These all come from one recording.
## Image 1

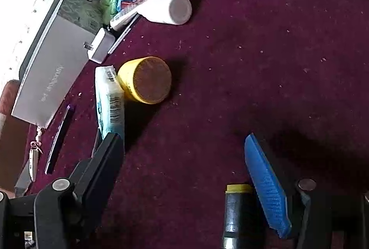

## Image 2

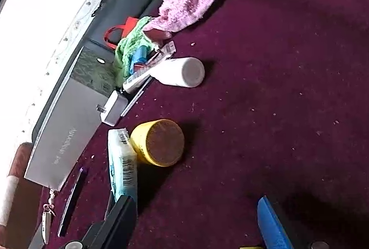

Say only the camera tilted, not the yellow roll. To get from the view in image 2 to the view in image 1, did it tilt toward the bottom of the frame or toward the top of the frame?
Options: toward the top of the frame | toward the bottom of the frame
toward the bottom of the frame

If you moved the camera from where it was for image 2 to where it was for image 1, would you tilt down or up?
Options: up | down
down

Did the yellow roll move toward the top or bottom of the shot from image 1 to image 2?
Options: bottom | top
bottom

